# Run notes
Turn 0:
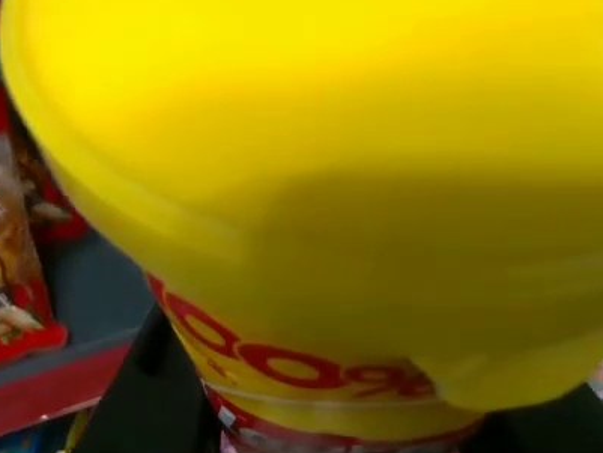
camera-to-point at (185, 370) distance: 3.1 inches.
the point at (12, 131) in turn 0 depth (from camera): 17.9 inches.
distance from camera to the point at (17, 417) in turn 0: 14.2 inches.
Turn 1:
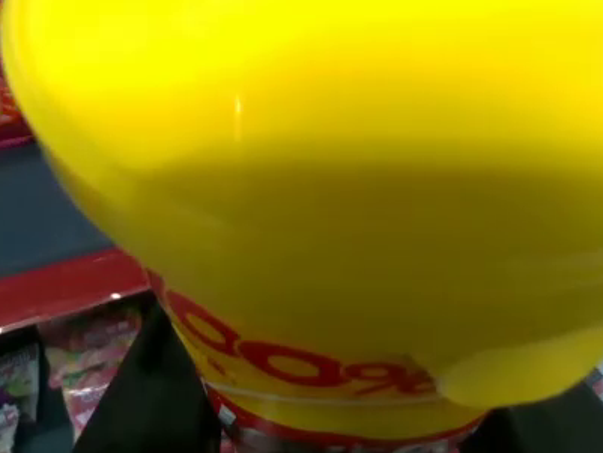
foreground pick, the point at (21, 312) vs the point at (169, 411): The point at (169, 411).
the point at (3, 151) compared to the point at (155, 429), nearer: The point at (155, 429).
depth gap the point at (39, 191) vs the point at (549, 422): 12.6 inches.
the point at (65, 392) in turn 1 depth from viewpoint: 26.0 inches.
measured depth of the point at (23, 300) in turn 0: 14.6 inches.
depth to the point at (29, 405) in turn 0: 14.1 inches.
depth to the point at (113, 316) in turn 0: 14.9 inches.
